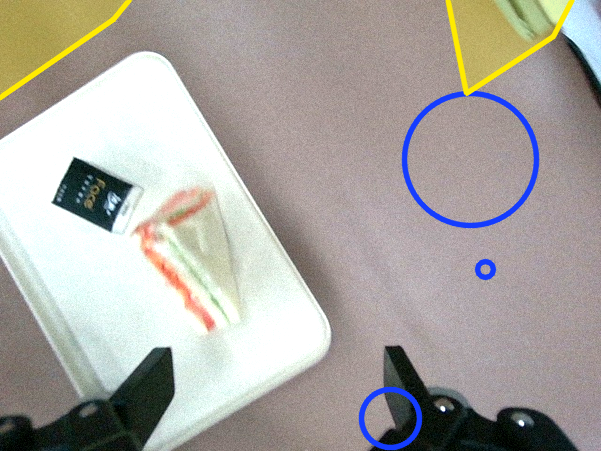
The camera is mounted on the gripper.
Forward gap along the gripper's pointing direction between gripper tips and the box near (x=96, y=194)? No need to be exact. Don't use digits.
Twenty-two centimetres
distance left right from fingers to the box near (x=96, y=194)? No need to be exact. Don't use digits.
Left by twenty centimetres
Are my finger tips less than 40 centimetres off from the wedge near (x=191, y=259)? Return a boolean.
True
